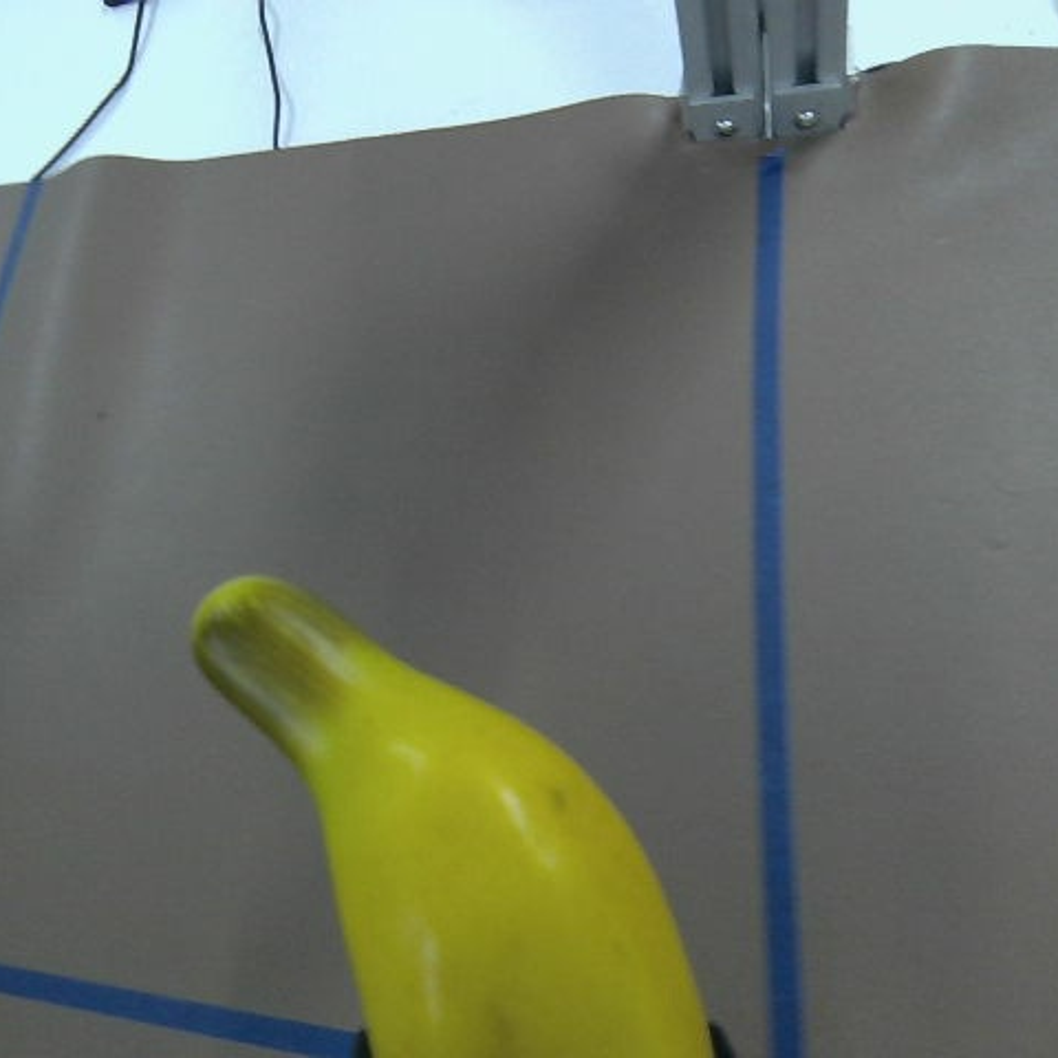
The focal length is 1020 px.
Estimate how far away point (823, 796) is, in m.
0.330
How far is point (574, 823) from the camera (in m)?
0.115
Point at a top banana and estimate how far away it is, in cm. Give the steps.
Location: (501, 902)
Edges: (332, 880), (580, 769)
Span in the image = √((580 − 332)² + (880 − 769)²) = 272 px
Real span ≈ 3.2 cm
Depth = focal length × real span / span in the image = 1020 × 3.2 / 272 = 12.0 cm
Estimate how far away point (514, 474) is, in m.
0.409
